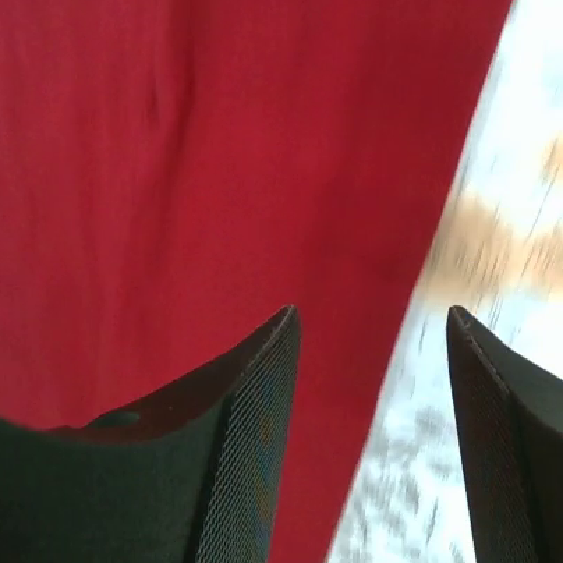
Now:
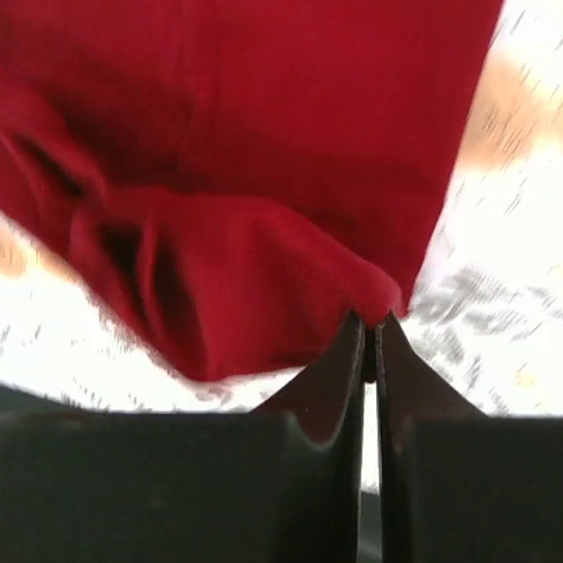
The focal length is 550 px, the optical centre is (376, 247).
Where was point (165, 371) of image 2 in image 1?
hidden
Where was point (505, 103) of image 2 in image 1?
[476, 241]
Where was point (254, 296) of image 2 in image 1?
hidden
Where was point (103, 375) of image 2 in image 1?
hidden
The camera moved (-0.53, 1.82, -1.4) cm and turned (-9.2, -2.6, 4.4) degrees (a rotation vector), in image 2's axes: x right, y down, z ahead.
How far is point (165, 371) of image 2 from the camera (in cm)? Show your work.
In image 1: hidden, so can't triangulate
Depth by eye ≈ 33.1 cm
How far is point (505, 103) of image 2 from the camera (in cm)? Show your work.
In image 1: (476, 241)
Lens distortion: small
Corrected for the turn = (476, 241) rotated by (9.2, 2.6, -4.4) degrees = (500, 142)
Disparity in y = 142 - 103 = 39 px
Pixels from centre = 142 - 247 = -105 px
Depth = (focal length * move down - pixels from centre * move ahead) / disparity = (550 * 1.82 - (-105) * (-1.4)) / 39 = (1001 - 147) / 39 = 854 / 39 = 21.9 cm
